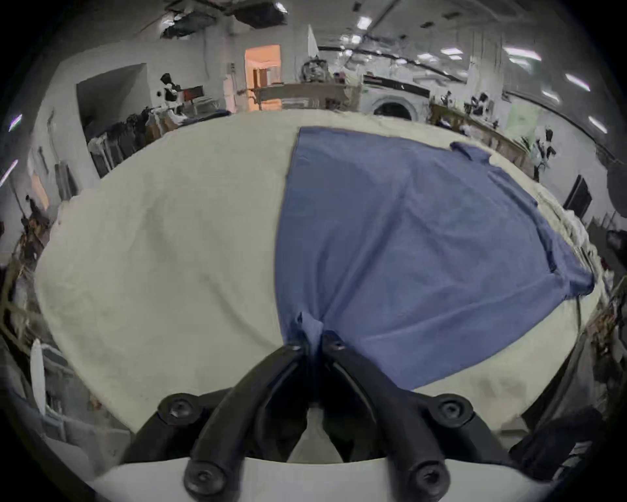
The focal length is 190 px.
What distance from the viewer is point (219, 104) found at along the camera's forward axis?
3.801m

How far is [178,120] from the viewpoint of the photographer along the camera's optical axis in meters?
2.198

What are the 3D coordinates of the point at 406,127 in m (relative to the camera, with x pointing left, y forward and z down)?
(-0.344, 0.539, -0.461)

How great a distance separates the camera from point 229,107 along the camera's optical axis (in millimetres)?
4170

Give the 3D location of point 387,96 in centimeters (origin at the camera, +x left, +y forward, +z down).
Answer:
(-57.2, 104.0, -120.2)

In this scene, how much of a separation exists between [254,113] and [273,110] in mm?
97

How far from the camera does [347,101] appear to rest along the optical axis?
1.236 m

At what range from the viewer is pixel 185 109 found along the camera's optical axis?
318.5 cm

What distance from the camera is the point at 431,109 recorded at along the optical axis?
1063mm

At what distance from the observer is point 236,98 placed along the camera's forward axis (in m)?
4.222

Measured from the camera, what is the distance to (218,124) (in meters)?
0.520

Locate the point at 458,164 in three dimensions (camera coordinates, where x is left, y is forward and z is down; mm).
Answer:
(-329, 310, -199)

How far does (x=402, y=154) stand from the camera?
293 millimetres
